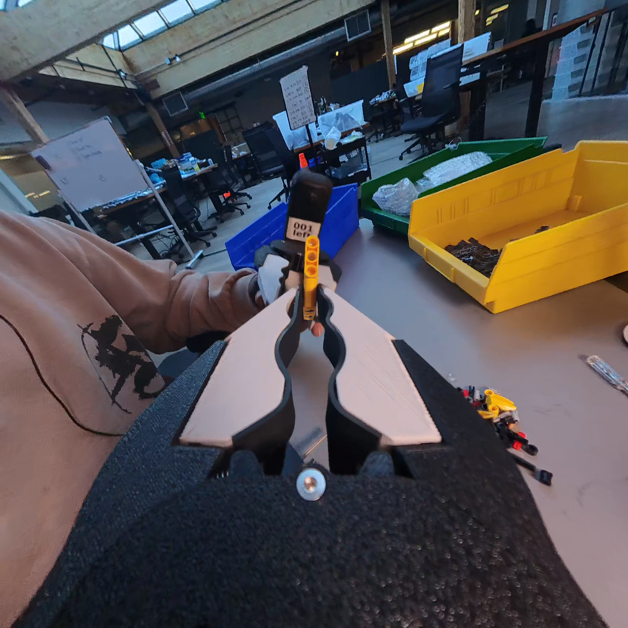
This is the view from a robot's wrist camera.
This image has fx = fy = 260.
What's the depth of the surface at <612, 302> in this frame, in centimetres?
~29.2cm.
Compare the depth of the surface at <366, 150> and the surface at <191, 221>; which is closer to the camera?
The surface at <366, 150>.
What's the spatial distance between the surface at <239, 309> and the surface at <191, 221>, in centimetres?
~368.1cm.
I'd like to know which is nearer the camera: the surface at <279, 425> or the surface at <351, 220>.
The surface at <279, 425>.
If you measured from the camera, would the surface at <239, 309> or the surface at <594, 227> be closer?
The surface at <594, 227>.
